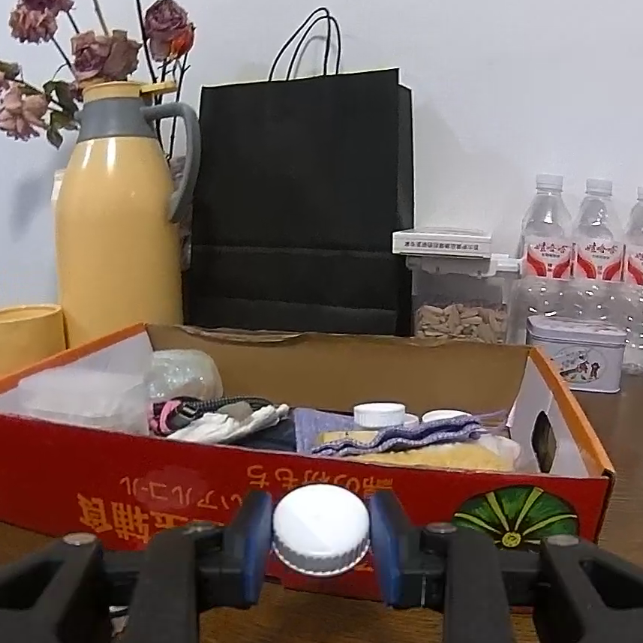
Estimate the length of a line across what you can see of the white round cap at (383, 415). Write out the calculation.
Actual span ~ 3.0 cm
Opposite edges: (353, 415), (406, 415)
Span in pixels = 406 - 353 = 53 px
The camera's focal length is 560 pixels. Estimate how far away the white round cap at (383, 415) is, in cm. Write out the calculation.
Distance from the camera = focal length * actual span / span in pixels = 560 * 3.0 / 53 = 31.7 cm
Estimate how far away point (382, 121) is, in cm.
54.1
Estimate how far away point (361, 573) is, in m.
0.22
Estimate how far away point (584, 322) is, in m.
0.56
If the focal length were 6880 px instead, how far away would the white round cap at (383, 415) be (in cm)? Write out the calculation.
Distance from the camera = focal length * actual span / span in pixels = 6880 * 3.0 / 53 = 389.4 cm
